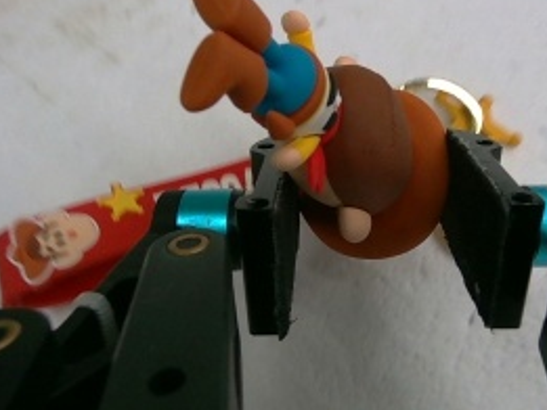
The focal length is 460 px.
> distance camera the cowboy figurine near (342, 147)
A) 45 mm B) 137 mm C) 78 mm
C
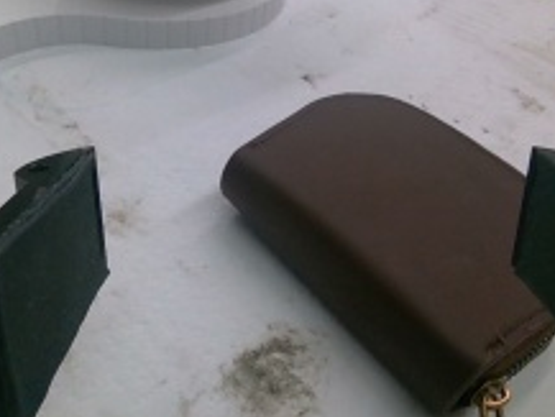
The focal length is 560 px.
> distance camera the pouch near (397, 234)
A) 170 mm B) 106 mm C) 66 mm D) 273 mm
A
